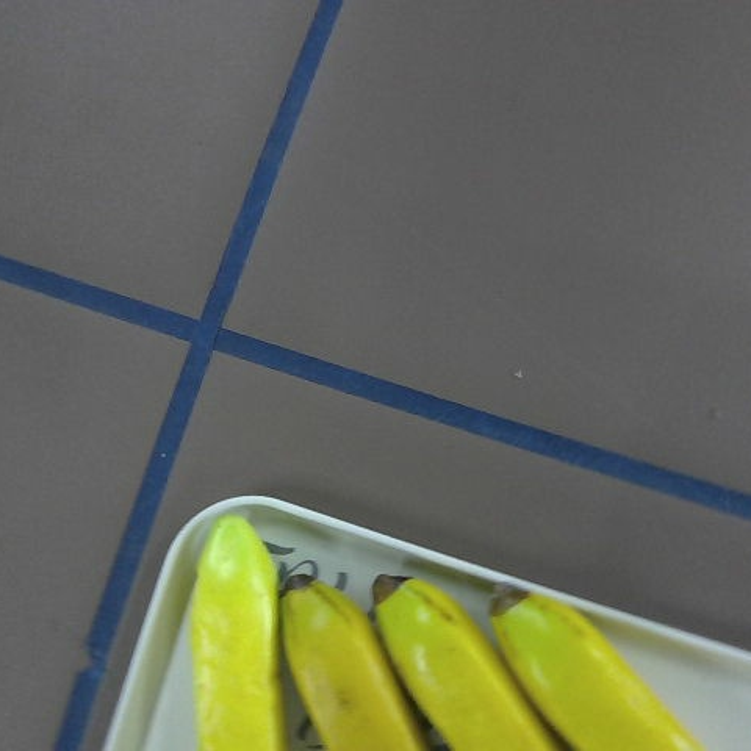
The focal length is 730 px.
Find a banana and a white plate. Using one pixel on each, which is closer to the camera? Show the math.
Banana: at (574, 676), depth ≈ 25.0 cm
White plate: at (740, 700), depth ≈ 27.5 cm
Depths: 25.0 < 27.5
Answer: banana
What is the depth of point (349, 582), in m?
0.287
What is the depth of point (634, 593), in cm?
28.4
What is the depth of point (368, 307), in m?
0.304
